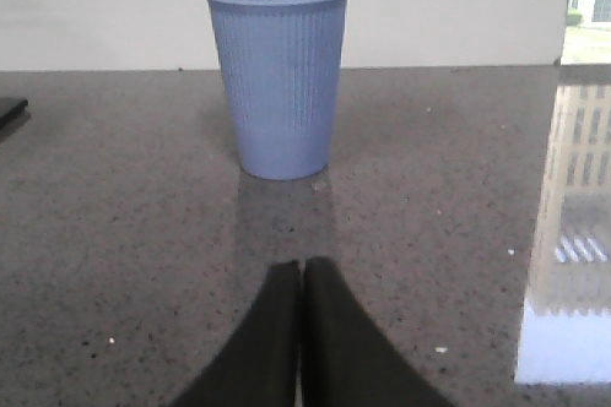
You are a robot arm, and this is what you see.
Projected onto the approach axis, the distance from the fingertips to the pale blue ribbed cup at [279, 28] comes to 8.2 inches.
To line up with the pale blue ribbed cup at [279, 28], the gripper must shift left.
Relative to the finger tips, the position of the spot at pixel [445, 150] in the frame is higher.
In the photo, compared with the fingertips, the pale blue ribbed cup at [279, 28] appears higher.
